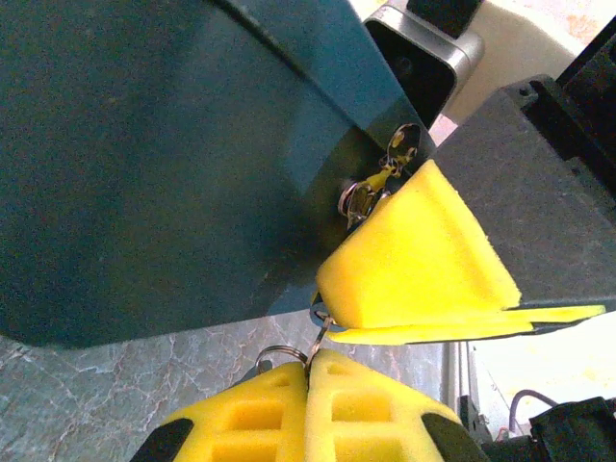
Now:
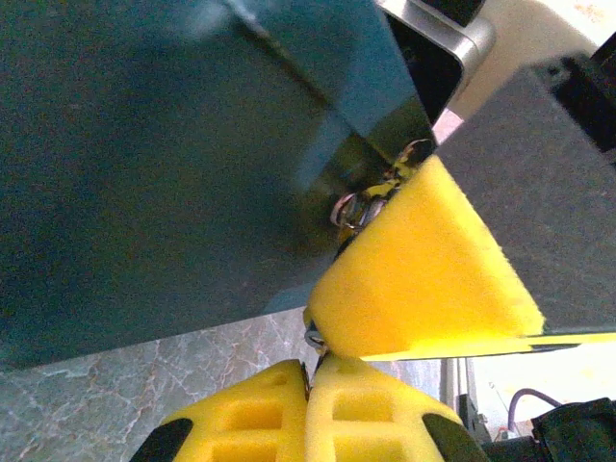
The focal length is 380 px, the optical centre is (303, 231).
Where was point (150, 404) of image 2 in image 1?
[166, 398]
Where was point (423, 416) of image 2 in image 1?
on the gripper
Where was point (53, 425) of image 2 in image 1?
[86, 414]
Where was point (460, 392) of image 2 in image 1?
[462, 393]
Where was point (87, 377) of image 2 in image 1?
[112, 373]
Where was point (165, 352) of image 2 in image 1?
[178, 352]
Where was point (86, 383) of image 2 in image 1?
[112, 378]
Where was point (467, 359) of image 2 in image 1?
[469, 361]
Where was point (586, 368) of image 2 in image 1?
[588, 369]
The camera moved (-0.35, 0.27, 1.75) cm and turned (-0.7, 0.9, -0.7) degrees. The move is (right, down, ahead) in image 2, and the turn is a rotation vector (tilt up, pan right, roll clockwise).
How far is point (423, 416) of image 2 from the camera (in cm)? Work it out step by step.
In image 1: it moves with the camera, so can't triangulate
Depth ≈ 6.3 cm
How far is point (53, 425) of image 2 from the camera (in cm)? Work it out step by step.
In image 1: (86, 414)
Lens distortion: small
Without the rotation = (86, 414) rotated by (0.7, -0.9, 0.7) degrees = (77, 407)
Parallax in x = 77 - 53 = 24 px
Pixels from centre = 77 - 303 = -226 px
Depth = (focal length × move right - pixels from centre × move ahead) / parallax = (380 × (-0.35) - (-226) × 1.75) / 24 = (-133 - (-395.5)) / 24 = 262.5 / 24 = 10.9 cm
